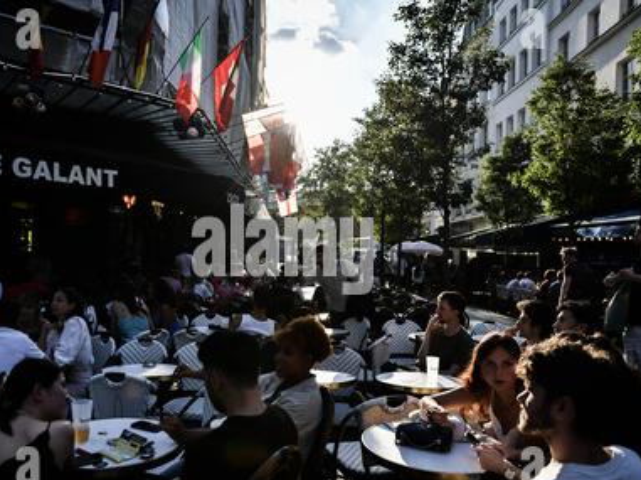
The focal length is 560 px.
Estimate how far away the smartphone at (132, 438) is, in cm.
345.6
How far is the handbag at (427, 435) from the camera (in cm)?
336.7
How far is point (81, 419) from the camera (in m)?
3.410
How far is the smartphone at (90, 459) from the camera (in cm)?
315.7
